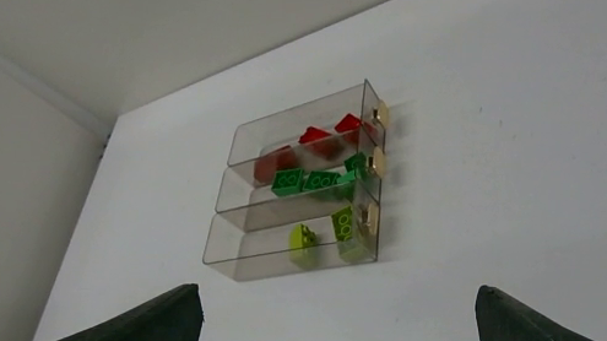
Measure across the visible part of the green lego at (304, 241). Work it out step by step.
Real size ≈ 5.6 cm
Opposite edges: (304, 225), (304, 269)
Size in the image = 269 − 225 = 44 px
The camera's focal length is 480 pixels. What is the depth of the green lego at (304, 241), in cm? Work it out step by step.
Depth = focal length × real size / size in the image = 480 × 5.6 / 44 = 61.1 cm
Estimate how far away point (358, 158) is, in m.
0.574
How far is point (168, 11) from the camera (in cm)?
85.1
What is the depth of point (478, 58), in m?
0.646
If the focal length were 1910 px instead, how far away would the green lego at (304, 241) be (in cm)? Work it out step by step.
Depth = focal length × real size / size in the image = 1910 × 5.6 / 44 = 243.1 cm
